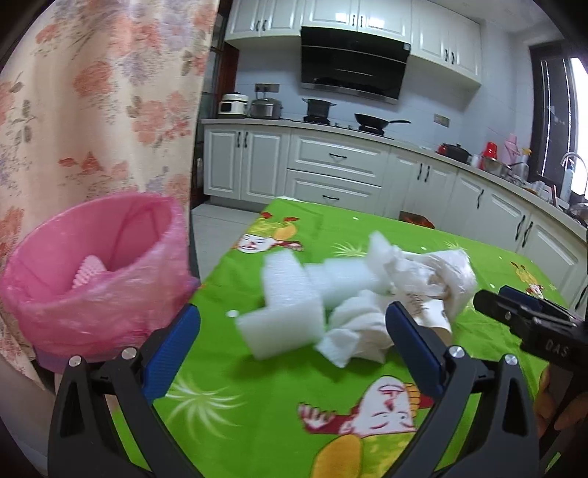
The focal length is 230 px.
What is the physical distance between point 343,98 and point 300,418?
2231 mm

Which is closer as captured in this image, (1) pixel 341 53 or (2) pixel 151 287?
(2) pixel 151 287

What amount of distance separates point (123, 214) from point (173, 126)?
333 millimetres

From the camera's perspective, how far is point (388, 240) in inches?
14.87

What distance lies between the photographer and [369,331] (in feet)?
0.523

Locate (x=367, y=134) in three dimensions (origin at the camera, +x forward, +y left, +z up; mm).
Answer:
(1400, -521, 755)

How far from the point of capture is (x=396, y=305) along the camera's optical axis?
101 millimetres

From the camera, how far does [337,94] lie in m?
1.746

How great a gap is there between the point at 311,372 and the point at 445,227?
5.825 feet

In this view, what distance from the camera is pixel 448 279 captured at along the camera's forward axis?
0.178 meters

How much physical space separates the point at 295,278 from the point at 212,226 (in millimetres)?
1614

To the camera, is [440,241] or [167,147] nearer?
[440,241]

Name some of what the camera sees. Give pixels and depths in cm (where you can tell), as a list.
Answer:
- green-clothed desk [279,397]: 14.0 cm
- pink-lined bin [92,272]

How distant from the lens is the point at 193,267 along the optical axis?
29.18 inches

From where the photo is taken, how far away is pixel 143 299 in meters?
0.134

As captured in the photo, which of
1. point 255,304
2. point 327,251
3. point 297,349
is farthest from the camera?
point 327,251

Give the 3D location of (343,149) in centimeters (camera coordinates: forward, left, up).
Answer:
(150.9, -35.9, 67.0)

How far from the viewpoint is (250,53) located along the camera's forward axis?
170.2 cm
